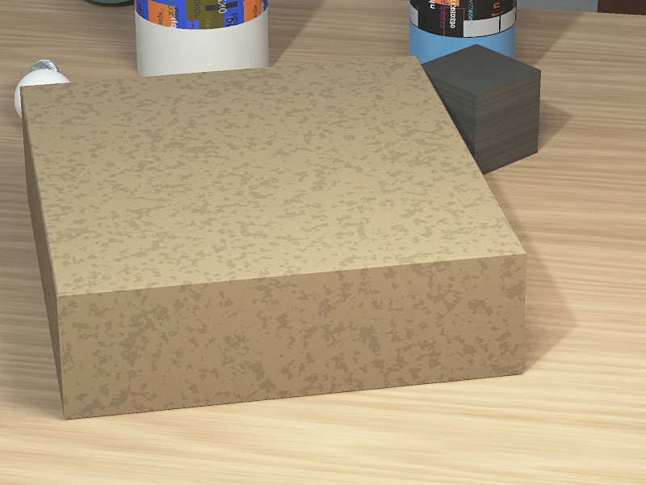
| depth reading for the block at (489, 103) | 122.3 centimeters |
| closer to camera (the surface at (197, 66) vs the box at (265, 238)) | The box at (265, 238) |
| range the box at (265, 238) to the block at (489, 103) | 22.4 centimeters |
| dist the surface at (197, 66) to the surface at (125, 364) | 34.2 centimeters |
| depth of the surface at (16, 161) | 125.7 centimeters |
